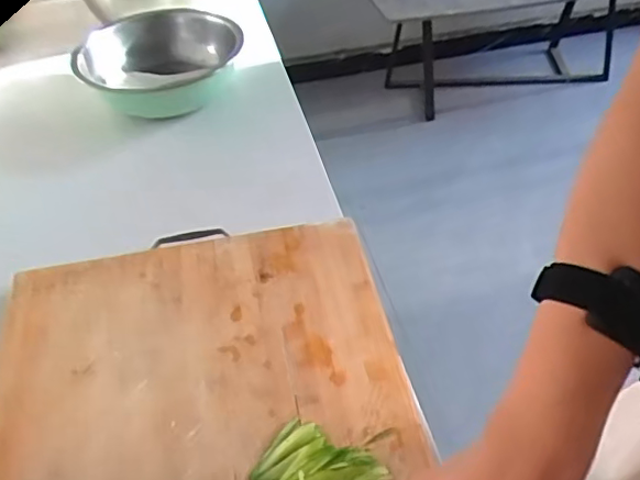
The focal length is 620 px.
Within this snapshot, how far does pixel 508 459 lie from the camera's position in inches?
12.60

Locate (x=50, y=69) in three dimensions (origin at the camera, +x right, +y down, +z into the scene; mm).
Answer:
(-417, -263, 956)

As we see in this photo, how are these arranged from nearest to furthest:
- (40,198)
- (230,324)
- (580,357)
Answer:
(580,357) < (230,324) < (40,198)

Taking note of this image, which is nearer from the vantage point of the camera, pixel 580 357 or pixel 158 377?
pixel 580 357

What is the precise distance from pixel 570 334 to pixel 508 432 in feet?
0.197

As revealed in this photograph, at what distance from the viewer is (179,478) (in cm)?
48.1

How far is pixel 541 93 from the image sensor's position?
2256mm

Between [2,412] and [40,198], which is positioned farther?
[40,198]

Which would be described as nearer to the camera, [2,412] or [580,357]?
[580,357]

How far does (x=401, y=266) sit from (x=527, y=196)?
22.08 inches

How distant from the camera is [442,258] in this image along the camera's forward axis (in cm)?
169.2

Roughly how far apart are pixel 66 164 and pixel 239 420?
0.517m

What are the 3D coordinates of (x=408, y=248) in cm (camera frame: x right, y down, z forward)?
(24.3, 2.4, 170.9)

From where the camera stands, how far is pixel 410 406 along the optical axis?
1.717ft

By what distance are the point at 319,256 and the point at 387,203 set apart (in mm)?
1181

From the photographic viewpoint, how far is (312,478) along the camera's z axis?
1.497 feet

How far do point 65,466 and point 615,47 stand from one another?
2.598 m

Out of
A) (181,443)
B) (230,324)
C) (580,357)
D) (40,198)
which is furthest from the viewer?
(40,198)

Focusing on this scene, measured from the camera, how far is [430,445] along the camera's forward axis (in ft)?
1.642

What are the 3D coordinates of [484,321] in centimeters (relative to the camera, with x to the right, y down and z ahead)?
(41.0, 20.3, 155.7)

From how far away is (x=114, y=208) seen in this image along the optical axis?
93.0 cm

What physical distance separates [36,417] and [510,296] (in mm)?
1306

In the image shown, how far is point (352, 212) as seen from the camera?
5.782ft
